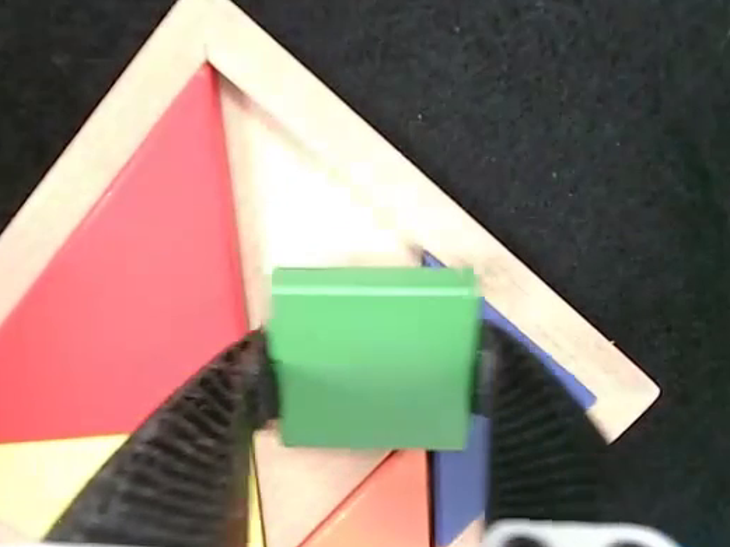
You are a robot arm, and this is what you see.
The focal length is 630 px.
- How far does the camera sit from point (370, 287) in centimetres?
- 11.6 cm
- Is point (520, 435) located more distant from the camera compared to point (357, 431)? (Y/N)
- N
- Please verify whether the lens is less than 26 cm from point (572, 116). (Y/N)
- Y
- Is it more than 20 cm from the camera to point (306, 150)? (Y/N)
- N
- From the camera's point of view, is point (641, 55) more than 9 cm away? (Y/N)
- Y
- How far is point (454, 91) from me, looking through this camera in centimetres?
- 12.8 cm
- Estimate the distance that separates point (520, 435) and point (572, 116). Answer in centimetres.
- 6.8 cm
